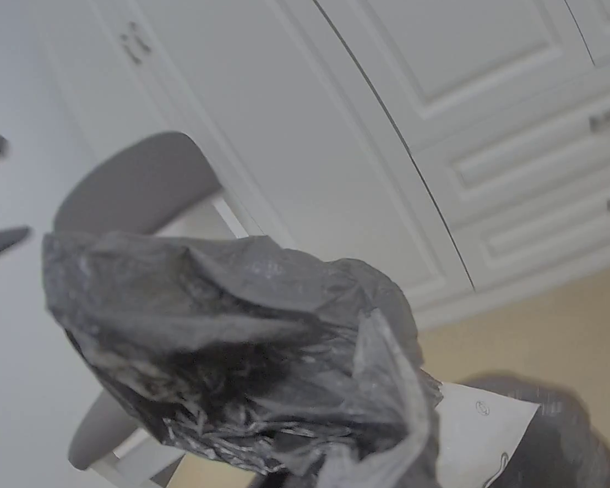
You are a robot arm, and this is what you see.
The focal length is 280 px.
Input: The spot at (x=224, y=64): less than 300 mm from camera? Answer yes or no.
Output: No
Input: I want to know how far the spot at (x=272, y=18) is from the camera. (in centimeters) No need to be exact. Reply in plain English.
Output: From the viewpoint of this photo, the spot at (x=272, y=18) is 48 cm away.
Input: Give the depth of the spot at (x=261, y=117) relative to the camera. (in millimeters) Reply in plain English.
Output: The camera is separated from the spot at (x=261, y=117) by 583 mm.
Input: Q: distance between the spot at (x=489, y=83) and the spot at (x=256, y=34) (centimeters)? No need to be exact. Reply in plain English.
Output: The estimated distance from the spot at (x=256, y=34) to the spot at (x=489, y=83) is 45 cm.
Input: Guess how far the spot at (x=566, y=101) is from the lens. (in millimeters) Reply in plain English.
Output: The distance from the camera to the spot at (x=566, y=101) is 350 mm.
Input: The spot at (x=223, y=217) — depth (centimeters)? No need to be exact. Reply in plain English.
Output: The spot at (x=223, y=217) is at a depth of 64 cm.
